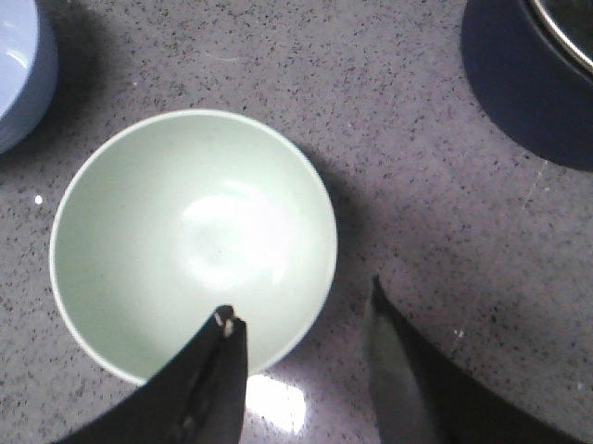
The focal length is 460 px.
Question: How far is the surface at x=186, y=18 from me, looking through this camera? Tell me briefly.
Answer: 0.297 m, roughly.

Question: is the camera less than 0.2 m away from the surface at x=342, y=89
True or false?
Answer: False

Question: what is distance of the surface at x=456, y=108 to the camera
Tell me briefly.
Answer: Around 0.275 m.

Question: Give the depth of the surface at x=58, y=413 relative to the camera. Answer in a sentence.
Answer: It's roughly 0.256 m from the lens.

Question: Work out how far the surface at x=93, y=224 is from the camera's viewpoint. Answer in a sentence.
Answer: The camera is 0.234 m from the surface at x=93, y=224.

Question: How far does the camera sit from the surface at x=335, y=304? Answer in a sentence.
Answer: I'd say 0.258 m.

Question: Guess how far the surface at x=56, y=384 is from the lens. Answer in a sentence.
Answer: It's roughly 0.259 m from the lens.

